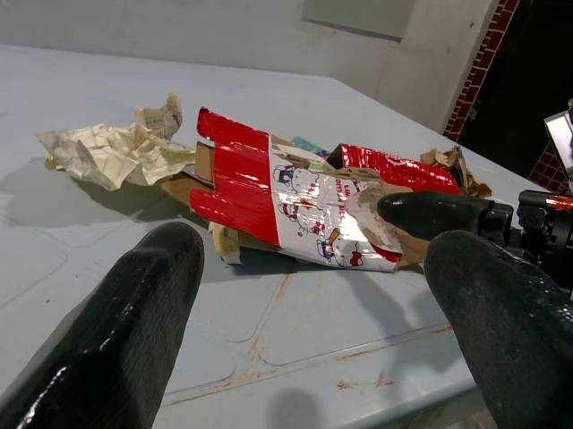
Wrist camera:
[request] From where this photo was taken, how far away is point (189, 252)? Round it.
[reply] approx. 9 centimetres
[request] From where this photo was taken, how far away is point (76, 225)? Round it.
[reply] approx. 23 centimetres
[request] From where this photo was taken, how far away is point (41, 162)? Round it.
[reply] approx. 29 centimetres
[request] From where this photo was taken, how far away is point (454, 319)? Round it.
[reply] approx. 9 centimetres
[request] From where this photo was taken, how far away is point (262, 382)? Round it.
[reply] approx. 16 centimetres
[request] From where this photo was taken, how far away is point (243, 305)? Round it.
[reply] approx. 20 centimetres
